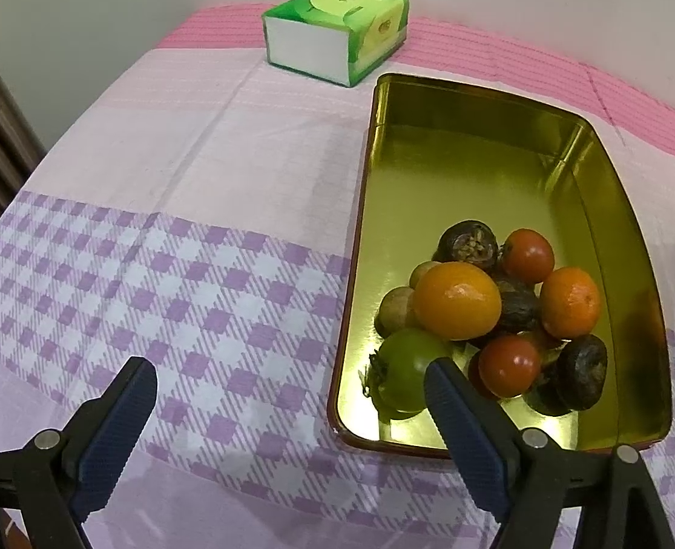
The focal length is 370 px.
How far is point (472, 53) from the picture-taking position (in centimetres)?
36.0

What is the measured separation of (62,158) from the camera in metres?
0.26

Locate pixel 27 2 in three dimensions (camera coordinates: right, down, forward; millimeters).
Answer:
(-597, -546, 393)

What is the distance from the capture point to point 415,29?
1.258 ft

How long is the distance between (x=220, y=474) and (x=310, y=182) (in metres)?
0.18

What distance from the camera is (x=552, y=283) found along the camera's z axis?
0.18m

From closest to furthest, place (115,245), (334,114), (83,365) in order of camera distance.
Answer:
(83,365), (115,245), (334,114)

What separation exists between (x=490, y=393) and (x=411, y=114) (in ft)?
0.66

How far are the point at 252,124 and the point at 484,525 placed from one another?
1.010 ft

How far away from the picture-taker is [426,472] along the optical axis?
6.18 inches

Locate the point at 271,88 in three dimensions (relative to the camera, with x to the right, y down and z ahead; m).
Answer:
(-0.056, -0.167, 0.303)

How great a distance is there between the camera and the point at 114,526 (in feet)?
0.43

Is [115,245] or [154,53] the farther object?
[154,53]

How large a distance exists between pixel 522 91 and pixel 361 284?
0.29m

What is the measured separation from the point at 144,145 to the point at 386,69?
0.24 metres

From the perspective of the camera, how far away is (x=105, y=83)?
585 mm

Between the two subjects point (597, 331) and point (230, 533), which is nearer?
point (230, 533)

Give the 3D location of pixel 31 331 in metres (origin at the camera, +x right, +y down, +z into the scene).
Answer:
(-0.196, 0.040, 0.181)

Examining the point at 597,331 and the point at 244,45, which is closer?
the point at 597,331

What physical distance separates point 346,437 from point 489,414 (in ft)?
0.19

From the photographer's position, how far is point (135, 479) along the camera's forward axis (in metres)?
0.15

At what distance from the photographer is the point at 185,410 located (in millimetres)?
166

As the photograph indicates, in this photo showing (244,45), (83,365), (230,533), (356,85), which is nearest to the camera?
(230,533)
